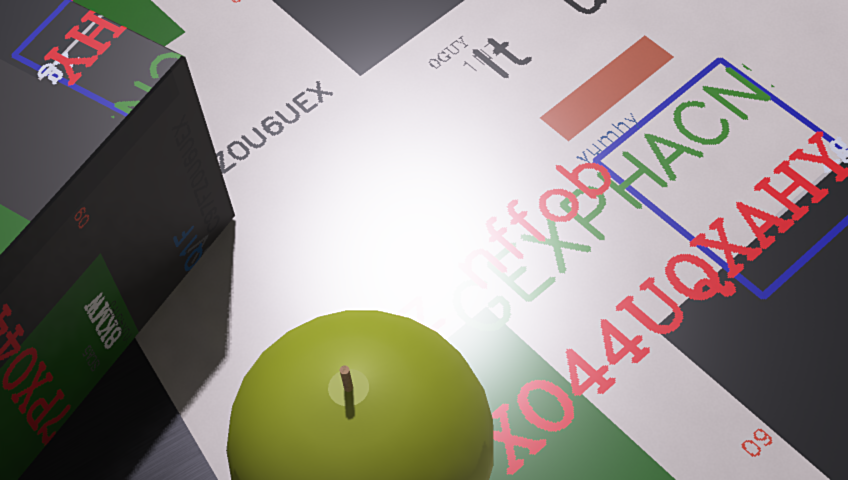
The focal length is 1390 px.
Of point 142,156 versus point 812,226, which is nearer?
point 142,156

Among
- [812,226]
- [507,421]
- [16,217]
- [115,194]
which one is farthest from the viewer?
[812,226]

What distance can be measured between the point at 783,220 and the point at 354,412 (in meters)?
0.180

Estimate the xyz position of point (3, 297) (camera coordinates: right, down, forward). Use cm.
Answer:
(-11.4, 1.6, 37.9)

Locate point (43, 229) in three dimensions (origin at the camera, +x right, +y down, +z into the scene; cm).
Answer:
(-10.4, -0.3, 38.1)

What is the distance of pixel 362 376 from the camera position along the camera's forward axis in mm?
364

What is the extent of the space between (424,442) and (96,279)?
12.0 cm

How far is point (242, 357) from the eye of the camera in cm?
44.8

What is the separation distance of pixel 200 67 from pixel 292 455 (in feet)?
0.659

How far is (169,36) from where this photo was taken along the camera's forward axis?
1.714ft

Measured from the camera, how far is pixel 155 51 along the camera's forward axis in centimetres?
40.5

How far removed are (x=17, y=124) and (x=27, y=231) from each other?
0.120ft

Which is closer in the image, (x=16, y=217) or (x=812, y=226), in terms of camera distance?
(x=16, y=217)

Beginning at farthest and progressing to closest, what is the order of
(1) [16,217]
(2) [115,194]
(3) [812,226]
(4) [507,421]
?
1. (3) [812,226]
2. (4) [507,421]
3. (2) [115,194]
4. (1) [16,217]

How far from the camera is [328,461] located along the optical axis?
1.170ft

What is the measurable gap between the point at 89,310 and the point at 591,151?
7.04 inches

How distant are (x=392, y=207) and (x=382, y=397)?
12.5 cm

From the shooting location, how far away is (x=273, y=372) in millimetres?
373

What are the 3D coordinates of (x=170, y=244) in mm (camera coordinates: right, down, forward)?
(-81, 1, 445)

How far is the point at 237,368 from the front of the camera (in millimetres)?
446

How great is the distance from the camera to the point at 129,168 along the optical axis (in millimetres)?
405

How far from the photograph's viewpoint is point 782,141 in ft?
1.578

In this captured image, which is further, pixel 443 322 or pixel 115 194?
pixel 443 322
